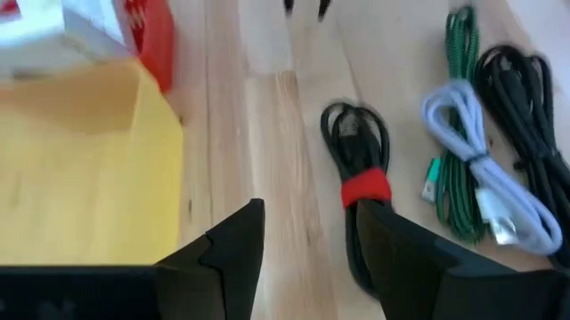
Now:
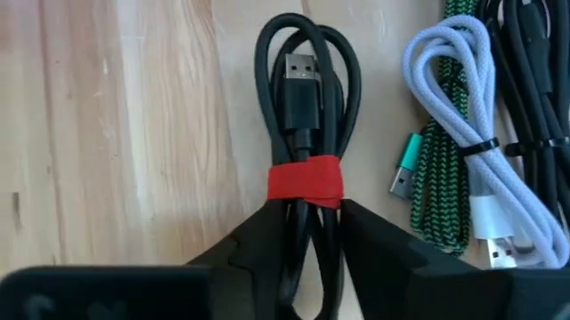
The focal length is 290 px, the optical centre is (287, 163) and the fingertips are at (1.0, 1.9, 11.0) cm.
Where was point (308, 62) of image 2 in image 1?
[353, 126]
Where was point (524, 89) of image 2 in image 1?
[512, 121]
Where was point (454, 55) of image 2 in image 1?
[452, 105]
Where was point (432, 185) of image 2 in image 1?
[450, 189]
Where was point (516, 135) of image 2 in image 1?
[518, 155]
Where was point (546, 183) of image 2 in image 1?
[541, 184]
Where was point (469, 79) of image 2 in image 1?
[463, 118]
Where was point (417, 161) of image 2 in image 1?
[438, 175]
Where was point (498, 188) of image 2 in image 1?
[492, 184]
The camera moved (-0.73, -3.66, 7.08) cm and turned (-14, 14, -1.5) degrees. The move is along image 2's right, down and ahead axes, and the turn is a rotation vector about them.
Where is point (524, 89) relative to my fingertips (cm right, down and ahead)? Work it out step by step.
Same point in image 1: (512, 121)
Lens distortion: small
With the camera's turn undone = (512, 121) rotated by (14, -14, 1.5) degrees = (426, 61)
Parallax in x = 426 - 524 = -98 px
Pixels from centre = 426 - 287 = 139 px
Depth = (focal length · move right - pixels from centre · move ahead) / parallax = (290 · (-0.73) - 139 · 7.08) / (-98) = (-211.7 - 984.12) / (-98) = -1195.82 / (-98) = 12.2 cm
Right of the camera ≈ 10.1 cm
Down from the camera ≈ -3.2 cm
Offset = (right, down, depth) - fingertips = (10.1, -3.2, 12.2) - (1.0, 1.9, 11.0) = (9.1, -5.1, 1.2) cm
Between the fingers? no
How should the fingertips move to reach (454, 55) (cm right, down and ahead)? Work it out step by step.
Same point in image 1: (452, 105)
Lens distortion: small
With the camera's turn undone = (452, 105) rotated by (14, -14, 1.5) degrees = (379, 40)
Parallax in x = 379 - 454 = -75 px
Pixels from centre = 379 - 287 = 92 px
Depth = (focal length · move right - pixels from centre · move ahead) / parallax = (290 · (-0.73) - 92 · 7.08) / (-75) = (-211.7 - 651.36) / (-75) = -863.06 / (-75) = 11.5 cm
Right of the camera = (x - centre x) · depth / focal length = (454 - 287) · 11.5 / 290 = 6.6 cm
Down from the camera = (y - centre y) · depth / focal length = (55 - 163) · 11.5 / 290 = -4.3 cm
Offset = (right, down, depth) - fingertips = (6.6, -4.3, 11.5) - (1.0, 1.9, 11.0) = (5.6, -6.2, 0.5) cm
Between the fingers? no
